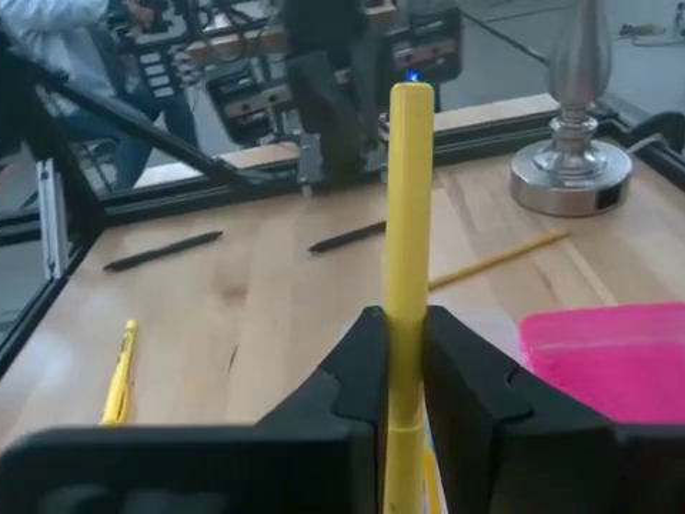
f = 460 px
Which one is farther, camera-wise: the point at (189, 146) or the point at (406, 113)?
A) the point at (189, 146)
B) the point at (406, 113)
A
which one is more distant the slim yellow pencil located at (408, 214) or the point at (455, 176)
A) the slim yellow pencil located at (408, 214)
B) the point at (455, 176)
B
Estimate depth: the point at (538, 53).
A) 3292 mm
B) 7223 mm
A
